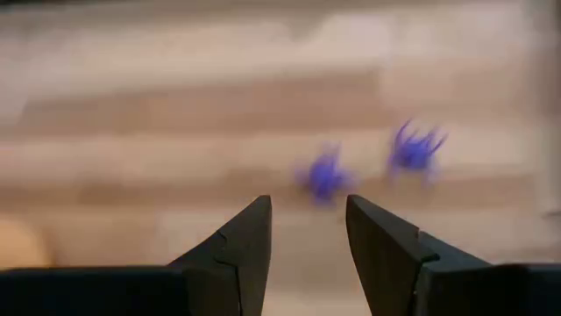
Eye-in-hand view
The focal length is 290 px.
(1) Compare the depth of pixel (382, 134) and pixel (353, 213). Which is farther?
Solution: pixel (382, 134)
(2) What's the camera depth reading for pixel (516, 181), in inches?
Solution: 5.7
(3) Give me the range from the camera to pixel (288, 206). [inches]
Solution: 6.1
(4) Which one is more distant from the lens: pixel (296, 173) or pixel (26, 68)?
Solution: pixel (26, 68)
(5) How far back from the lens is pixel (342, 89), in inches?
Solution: 6.4
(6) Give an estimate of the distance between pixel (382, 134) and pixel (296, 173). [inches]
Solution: 2.0
